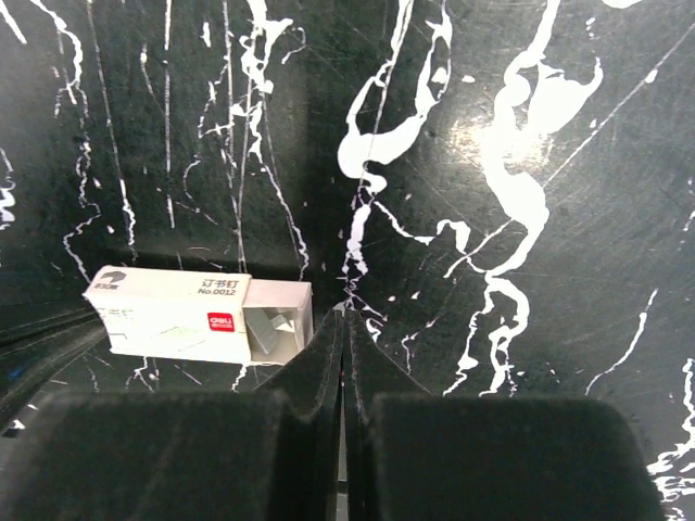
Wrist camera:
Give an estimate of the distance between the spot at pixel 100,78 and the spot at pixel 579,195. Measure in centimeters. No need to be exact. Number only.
14

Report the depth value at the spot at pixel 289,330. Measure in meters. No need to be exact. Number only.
0.15

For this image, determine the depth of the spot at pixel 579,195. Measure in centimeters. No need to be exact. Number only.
12

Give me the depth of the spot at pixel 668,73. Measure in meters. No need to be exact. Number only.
0.10

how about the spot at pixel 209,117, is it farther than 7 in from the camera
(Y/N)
N

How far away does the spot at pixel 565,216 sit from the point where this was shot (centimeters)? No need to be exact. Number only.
13

